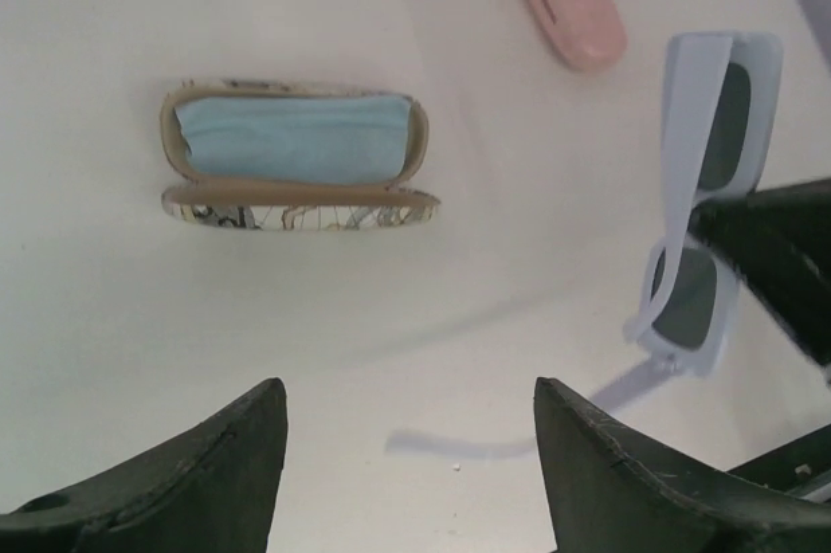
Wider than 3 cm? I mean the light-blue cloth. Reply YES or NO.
YES
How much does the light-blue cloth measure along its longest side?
I'd put the light-blue cloth at 12.9 cm.
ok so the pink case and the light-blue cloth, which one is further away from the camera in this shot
The pink case is the farther one.
